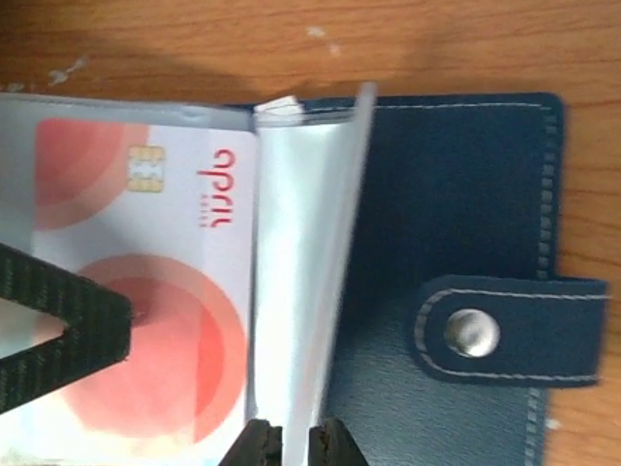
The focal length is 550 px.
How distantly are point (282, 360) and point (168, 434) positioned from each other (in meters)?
0.036

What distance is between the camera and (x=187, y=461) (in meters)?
0.146

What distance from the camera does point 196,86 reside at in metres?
0.155

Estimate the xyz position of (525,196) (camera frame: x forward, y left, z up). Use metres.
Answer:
(0.127, -0.049, 0.008)

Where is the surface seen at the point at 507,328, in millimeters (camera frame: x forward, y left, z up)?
(111, -39, -19)

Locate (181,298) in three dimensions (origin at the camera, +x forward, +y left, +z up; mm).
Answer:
(141, 33, -17)

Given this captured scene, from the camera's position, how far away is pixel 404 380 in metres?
0.138

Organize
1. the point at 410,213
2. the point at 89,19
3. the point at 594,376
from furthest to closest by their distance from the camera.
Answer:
the point at 89,19
the point at 410,213
the point at 594,376

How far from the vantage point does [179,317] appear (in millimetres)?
141

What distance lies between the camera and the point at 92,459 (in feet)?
0.471

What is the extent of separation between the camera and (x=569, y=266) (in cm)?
12.9

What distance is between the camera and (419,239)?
0.437 feet

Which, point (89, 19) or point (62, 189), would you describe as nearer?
point (62, 189)

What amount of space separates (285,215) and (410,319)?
0.146ft

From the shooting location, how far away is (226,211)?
140mm

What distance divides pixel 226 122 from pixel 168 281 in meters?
0.043

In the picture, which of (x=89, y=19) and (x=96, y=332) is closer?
(x=96, y=332)

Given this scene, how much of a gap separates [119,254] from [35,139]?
0.130ft

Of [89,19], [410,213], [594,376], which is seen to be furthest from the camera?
[89,19]

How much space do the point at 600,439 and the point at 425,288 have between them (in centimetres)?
6.0

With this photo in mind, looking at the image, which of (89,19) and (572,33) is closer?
(572,33)

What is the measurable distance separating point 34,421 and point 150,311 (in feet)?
0.143

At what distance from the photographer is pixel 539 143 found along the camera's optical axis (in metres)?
0.126
